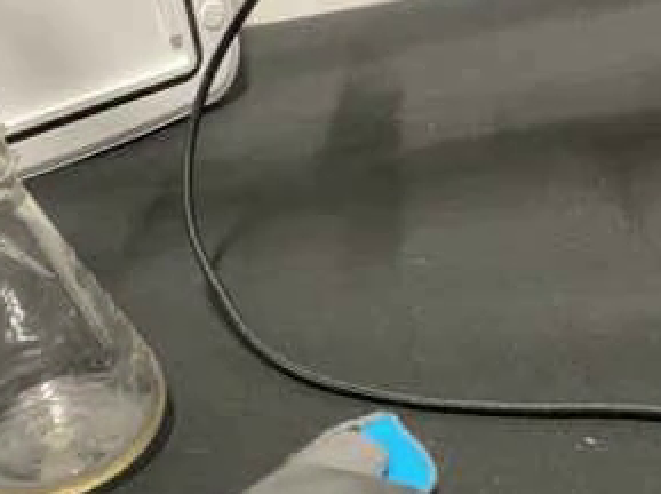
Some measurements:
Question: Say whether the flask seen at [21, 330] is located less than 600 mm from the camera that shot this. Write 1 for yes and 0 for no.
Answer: 1

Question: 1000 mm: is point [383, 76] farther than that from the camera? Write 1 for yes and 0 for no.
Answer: 0

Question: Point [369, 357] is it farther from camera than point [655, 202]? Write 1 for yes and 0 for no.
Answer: 0

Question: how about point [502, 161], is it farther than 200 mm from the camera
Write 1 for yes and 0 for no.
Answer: 1

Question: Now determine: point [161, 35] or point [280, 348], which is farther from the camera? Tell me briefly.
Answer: Point [161, 35], I'd say.

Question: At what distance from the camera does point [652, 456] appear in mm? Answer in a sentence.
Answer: It's about 288 mm away.

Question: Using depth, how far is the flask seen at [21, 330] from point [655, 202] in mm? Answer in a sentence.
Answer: The distance is about 261 mm.

